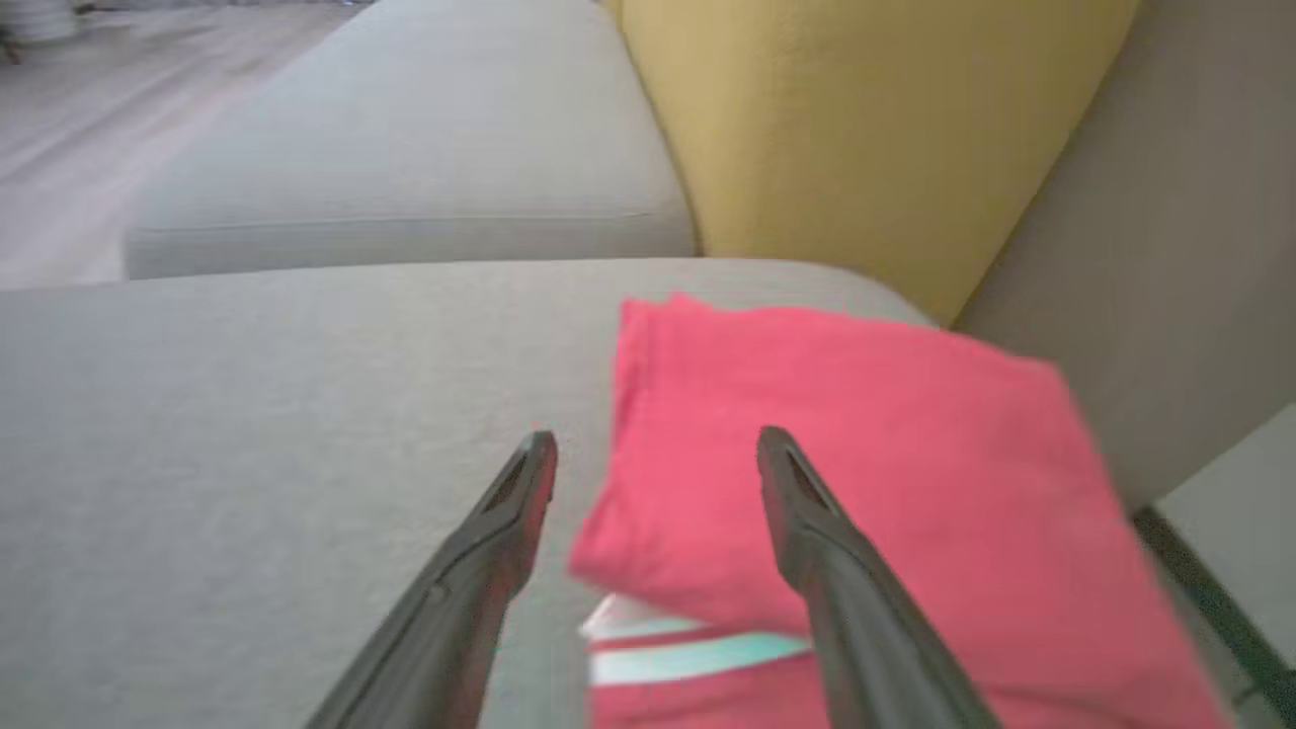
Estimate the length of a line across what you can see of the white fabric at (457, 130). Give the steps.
True span ≈ 51.2 cm
Edges: (198, 141), (654, 123)
Apparent span = √((654 - 198)² + (141 - 123)²) = 456 px
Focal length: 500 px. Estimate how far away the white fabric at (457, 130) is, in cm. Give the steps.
Depth = focal length · true span / apparent span = 500 · 51.2 / 456 = 56.1 cm
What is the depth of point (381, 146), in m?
0.492
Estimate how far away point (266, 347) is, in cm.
26.2
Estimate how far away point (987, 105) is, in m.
0.385
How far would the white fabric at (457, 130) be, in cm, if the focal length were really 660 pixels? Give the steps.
Depth = focal length · true span / apparent span = 660 · 51.2 / 456 = 74.1 cm
